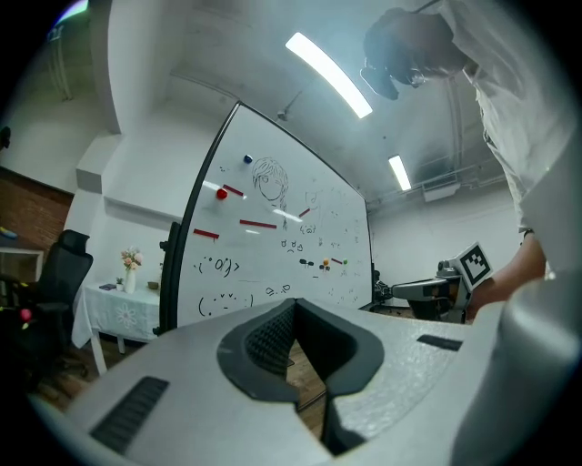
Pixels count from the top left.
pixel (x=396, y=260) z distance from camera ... 3600 millimetres
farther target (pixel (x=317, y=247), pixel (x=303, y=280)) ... pixel (x=317, y=247)
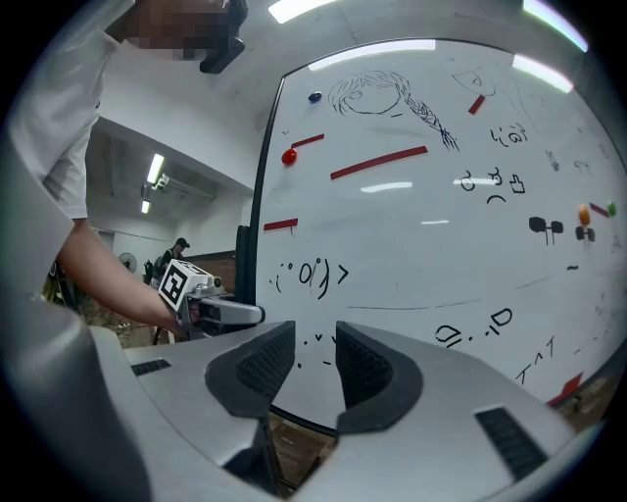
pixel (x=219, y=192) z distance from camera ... 2591 millimetres
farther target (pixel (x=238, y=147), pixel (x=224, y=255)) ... pixel (x=224, y=255)
